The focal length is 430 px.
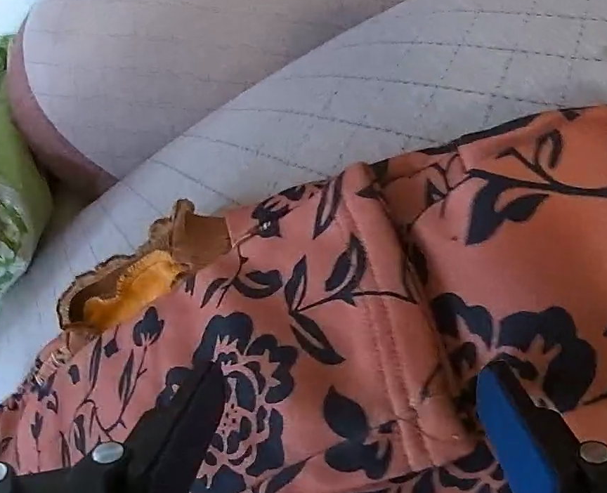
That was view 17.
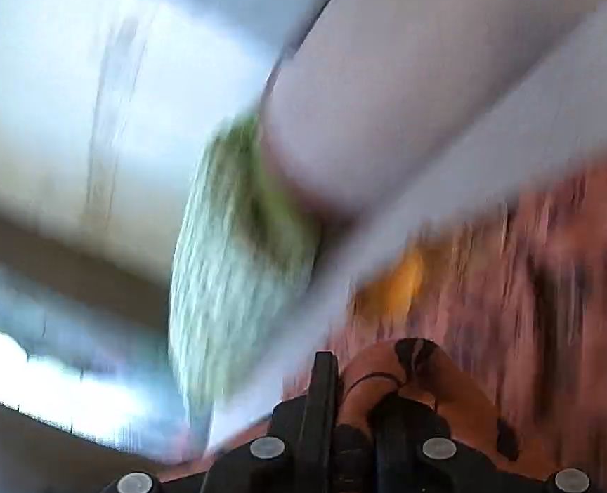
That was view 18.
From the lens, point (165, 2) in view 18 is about 32.0 in away.
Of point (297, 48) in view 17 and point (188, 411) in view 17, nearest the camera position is point (188, 411) in view 17.
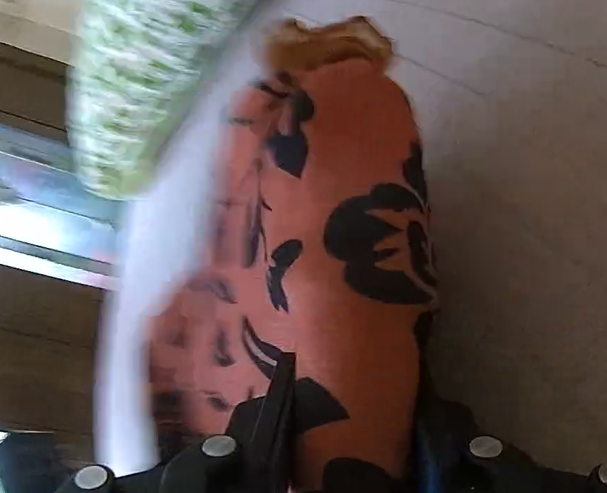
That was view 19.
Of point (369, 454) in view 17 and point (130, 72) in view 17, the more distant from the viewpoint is point (130, 72) in view 17.
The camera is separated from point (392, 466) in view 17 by 5.0 in.
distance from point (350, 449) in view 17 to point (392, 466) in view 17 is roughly 0.6 in
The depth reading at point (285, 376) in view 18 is 27.9 in.
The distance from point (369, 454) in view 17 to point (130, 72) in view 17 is 15.7 in.
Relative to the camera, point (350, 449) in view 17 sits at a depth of 5.3 in.
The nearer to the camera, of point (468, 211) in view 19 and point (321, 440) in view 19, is point (321, 440) in view 19.
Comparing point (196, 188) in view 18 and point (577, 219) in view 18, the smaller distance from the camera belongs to point (577, 219) in view 18.
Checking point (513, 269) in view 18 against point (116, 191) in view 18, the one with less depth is point (513, 269) in view 18.
